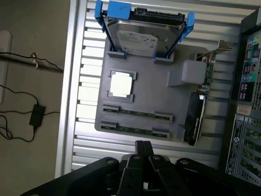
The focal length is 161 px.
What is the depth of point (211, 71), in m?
0.259
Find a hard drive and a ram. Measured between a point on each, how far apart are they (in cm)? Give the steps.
Hard drive: at (141, 37), depth ≈ 23.0 cm
Ram: at (134, 129), depth ≈ 34.4 cm
Difference in the image plane ≈ 15.3 cm
Depth difference = 34.4 − 23.0 = 11.4 cm
Total distance = √(difference in the image plane² + depth difference²) = √(15.3² + 11.4²) = 19.1 cm
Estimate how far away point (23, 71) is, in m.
1.219
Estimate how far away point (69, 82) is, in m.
0.356
